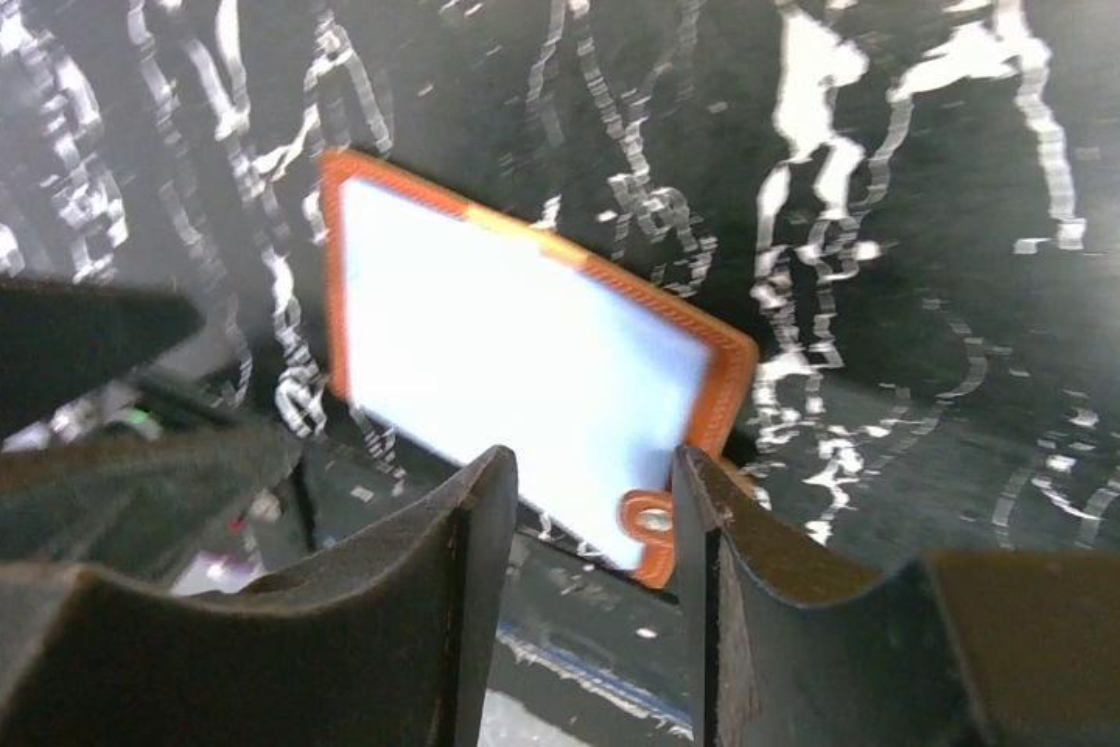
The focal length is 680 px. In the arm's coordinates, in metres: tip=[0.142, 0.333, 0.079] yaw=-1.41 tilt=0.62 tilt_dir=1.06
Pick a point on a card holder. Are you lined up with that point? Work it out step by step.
Card holder: at (644, 512)
Where the gripper would land, going straight down: (690, 359)
Error right in the image ≈ -0.013 m
Error up in the image ≈ -0.060 m
Image right, in the arm's axes = (cos(yaw), sin(yaw)) = (cos(-1.41), sin(-1.41)) = (0.160, -0.987)
Image up, in the arm's axes = (-sin(yaw), cos(yaw)) = (0.987, 0.160)
Move = error right · image right + error up · image up = -0.013 · (0.160, -0.987) + (-0.060) · (0.987, 0.160) = (-0.061, 0.003) m
New position = tip + move = (0.142, 0.333) + (-0.061, 0.003) = (0.081, 0.336) m
Length of the move = √((-0.061)² + 0.003²) = 0.061 m
Lined up (within 0.02 m)? 0.061 ≥ 0.02, so no
